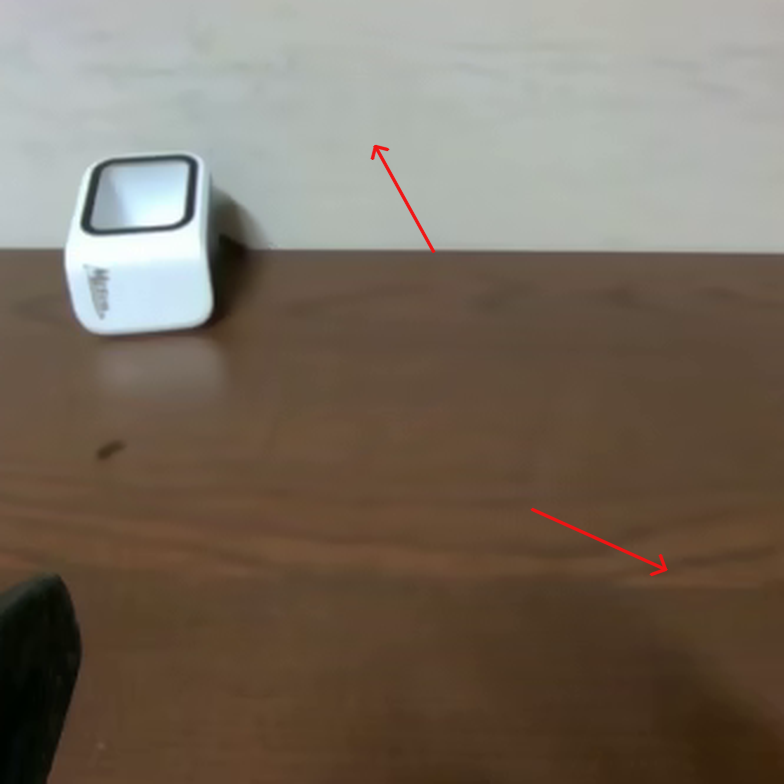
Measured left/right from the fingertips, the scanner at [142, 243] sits 7.7in to the left.
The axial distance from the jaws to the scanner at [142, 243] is 15.5in.
